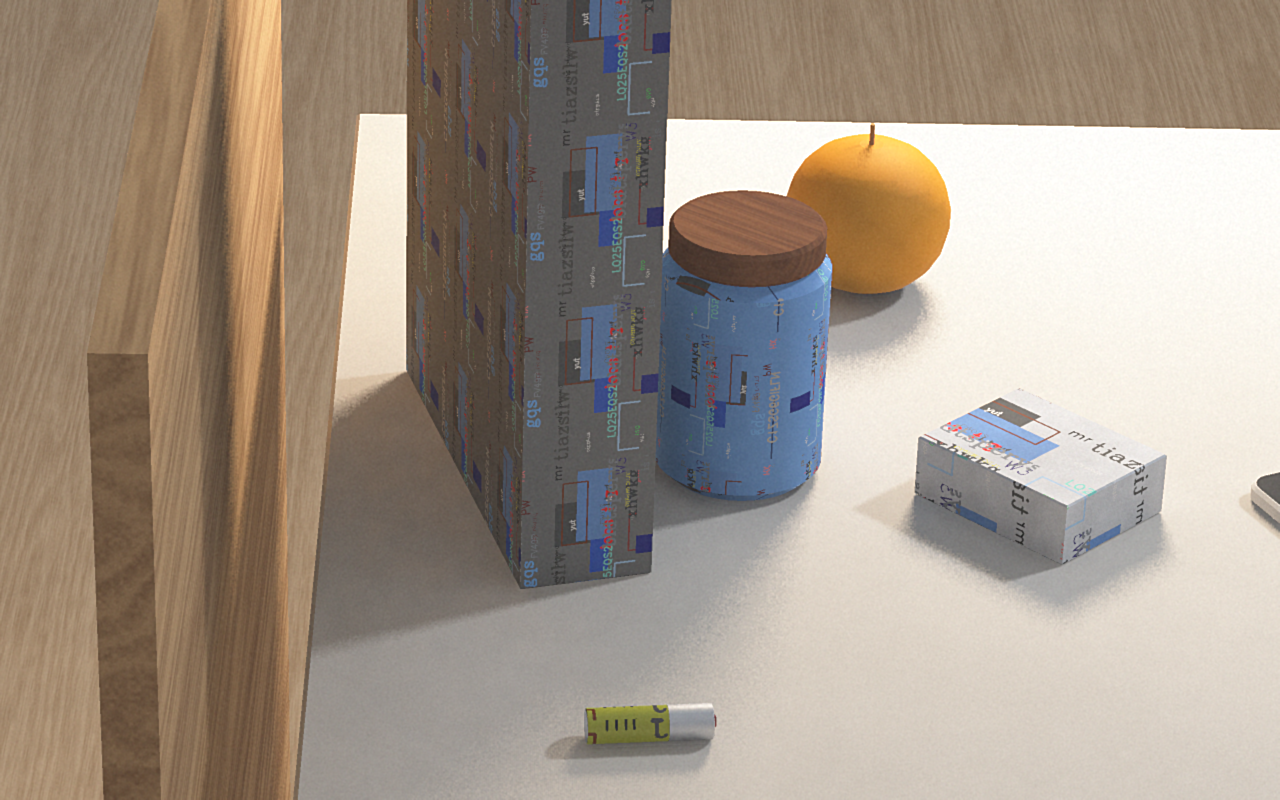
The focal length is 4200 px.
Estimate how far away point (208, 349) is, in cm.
165.8
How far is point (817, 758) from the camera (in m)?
1.636
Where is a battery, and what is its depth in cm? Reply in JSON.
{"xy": [649, 723], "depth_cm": 163.5}
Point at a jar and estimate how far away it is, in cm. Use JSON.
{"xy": [743, 345], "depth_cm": 177.1}
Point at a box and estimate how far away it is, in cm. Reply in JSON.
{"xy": [1040, 475], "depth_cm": 178.2}
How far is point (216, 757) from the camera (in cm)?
174.3
